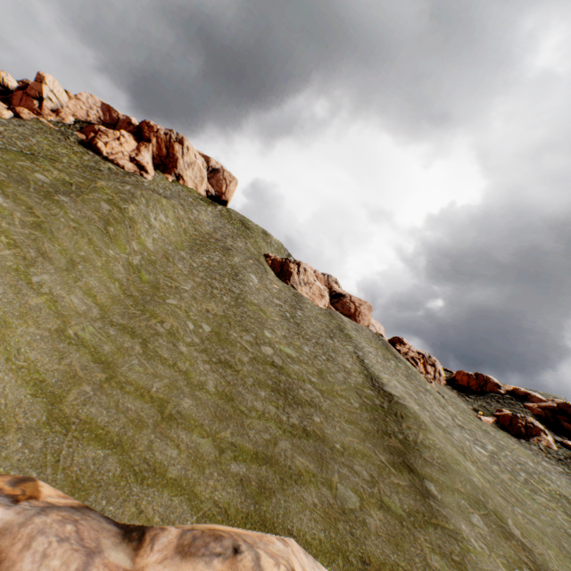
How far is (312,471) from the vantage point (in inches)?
561

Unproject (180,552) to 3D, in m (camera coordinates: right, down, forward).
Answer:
(-2.41, 6.15, 6.57)

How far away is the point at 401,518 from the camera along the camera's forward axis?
13.6 m

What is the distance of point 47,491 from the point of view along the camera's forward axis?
6.59 m

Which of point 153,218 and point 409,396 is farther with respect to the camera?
point 153,218

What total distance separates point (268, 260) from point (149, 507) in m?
50.9

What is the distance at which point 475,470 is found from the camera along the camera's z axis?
2252 centimetres

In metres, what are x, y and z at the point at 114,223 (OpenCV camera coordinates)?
(-14.65, -5.32, 24.48)

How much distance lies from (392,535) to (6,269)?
2059 centimetres

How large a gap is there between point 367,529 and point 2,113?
212ft

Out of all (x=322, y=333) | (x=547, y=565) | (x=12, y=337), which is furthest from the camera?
(x=322, y=333)

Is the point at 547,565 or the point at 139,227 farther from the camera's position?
the point at 139,227

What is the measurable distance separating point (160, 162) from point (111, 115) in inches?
605

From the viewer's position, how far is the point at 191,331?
21.3 metres

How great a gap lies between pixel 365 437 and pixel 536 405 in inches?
1839

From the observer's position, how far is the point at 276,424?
54.5 feet

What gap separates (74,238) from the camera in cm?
1884

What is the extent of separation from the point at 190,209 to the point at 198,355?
4108 centimetres

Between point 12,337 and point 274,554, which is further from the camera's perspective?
point 12,337

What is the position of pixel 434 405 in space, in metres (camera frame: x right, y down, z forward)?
(17.80, 14.38, 34.22)

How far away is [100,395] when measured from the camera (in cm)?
1185

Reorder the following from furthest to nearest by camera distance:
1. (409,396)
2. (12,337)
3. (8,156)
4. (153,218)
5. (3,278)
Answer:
1. (153,218)
2. (409,396)
3. (8,156)
4. (3,278)
5. (12,337)

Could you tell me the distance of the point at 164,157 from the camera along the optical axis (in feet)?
207
